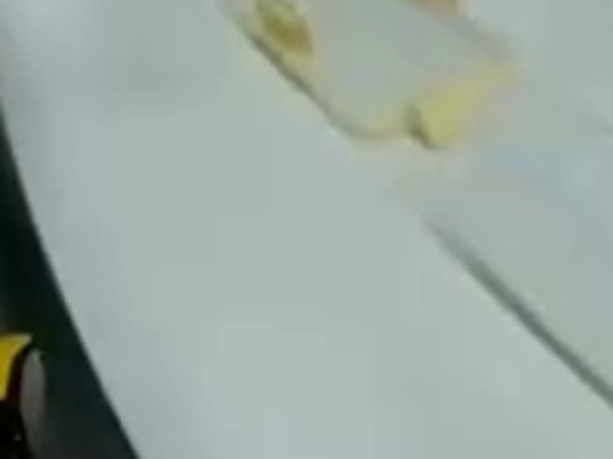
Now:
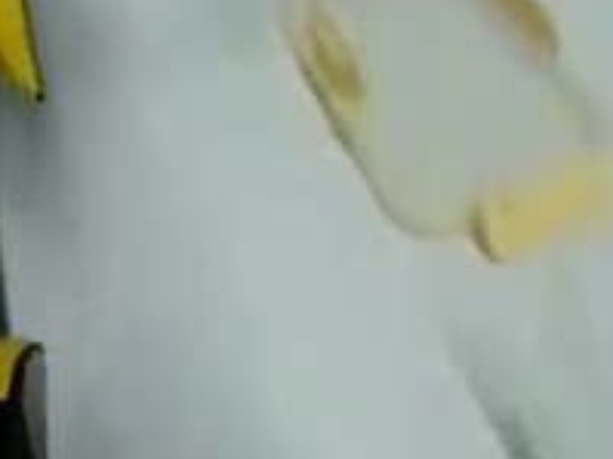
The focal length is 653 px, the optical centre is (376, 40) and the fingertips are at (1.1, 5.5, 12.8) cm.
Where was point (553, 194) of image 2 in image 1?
[472, 99]
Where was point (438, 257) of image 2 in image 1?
[385, 153]
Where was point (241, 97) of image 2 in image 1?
[208, 65]
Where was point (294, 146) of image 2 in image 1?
[250, 96]
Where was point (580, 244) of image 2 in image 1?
[500, 131]
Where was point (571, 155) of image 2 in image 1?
[483, 72]
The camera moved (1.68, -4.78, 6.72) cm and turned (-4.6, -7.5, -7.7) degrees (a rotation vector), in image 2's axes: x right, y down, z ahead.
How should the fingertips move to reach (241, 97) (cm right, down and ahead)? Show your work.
Same point in image 1: (208, 65)
Lens distortion: small
With the camera's turn undone = (208, 65) rotated by (4.6, 7.5, 7.7) degrees = (298, -4)
Disparity in y = -4 - 97 = -101 px
Pixels from centre = -4 - 40 = -44 px
Depth = (focal length * move down - pixels from centre * move ahead) / disparity = (653 * (-4.78) - (-44) * 6.72) / (-101) = (-3121.34 - (-295.68)) / (-101) = -2825.66 / (-101) = 28.0 cm
Right of the camera = (x - centre x) * depth / focal length = (241 - 376) * 28.0 / 653 = -5.8 cm
Down from the camera = (y - centre y) * depth / focal length = (97 - 40) * 28.0 / 653 = 2.4 cm
From the fingertips = (right, down, depth) - fingertips = (-5.8, 2.4, 28.0) - (1.1, 5.5, 12.8) = (-6.9, -3.1, 15.2) cm
Between the fingers? no
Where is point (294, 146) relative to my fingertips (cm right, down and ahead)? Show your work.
Same point in image 1: (250, 96)
Lens distortion: small
With the camera's turn undone = (250, 96) rotated by (4.6, 7.5, 7.7) degrees = (334, 32)
Disparity in y = 32 - 146 = -114 px
Pixels from centre = 32 - 40 = -8 px
Depth = (focal length * move down - pixels from centre * move ahead) / disparity = (653 * (-4.78) - (-8) * 6.72) / (-114) = (-3121.34 - (-53.76)) / (-114) = -3067.58 / (-114) = 26.9 cm
Right of the camera = (x - centre x) * depth / focal length = (294 - 376) * 26.9 / 653 = -3.4 cm
Down from the camera = (y - centre y) * depth / focal length = (146 - 40) * 26.9 / 653 = 4.4 cm
From the fingertips = (right, down, depth) - fingertips = (-3.4, 4.4, 26.9) - (1.1, 5.5, 12.8) = (-4.5, -1.1, 14.1) cm
Between the fingers? no
